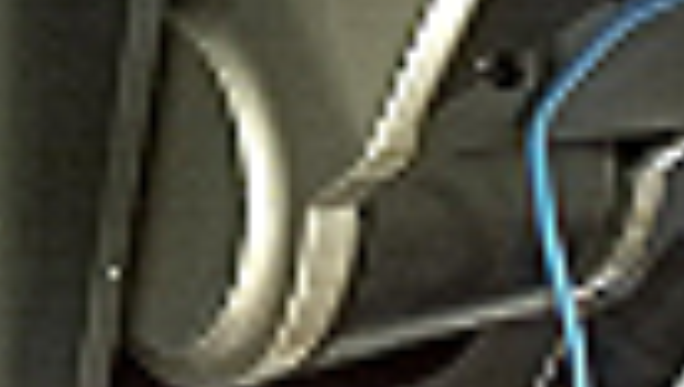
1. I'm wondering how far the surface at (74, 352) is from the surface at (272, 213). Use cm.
approx. 8.4 centimeters
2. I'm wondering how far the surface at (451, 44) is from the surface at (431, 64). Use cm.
approx. 0.6 centimeters
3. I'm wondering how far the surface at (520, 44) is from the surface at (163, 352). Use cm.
approx. 12.9 centimeters
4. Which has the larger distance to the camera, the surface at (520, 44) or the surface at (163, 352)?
the surface at (163, 352)
